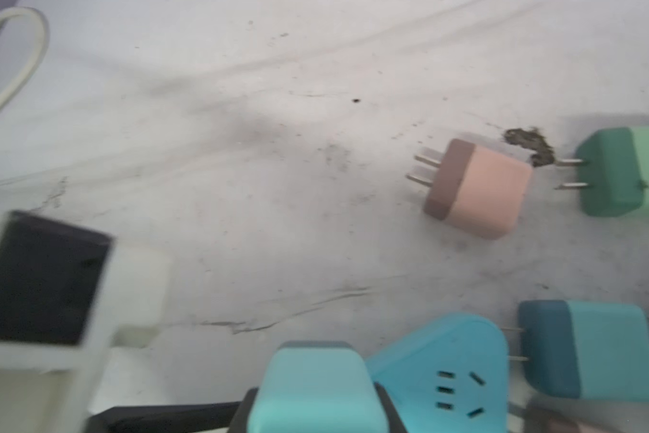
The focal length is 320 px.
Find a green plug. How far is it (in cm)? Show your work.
Pixel: (645, 171)
Endpoints: (636, 127), (639, 215)
Span in the image = √((639 - 636)² + (215 - 127)²) = 88 px
Real span ≈ 4.3 cm
Distance from the camera = focal length · real span / span in the image = 320 · 4.3 / 88 = 15.6 cm
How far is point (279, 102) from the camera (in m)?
0.251
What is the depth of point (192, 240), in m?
0.239
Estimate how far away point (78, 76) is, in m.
0.309
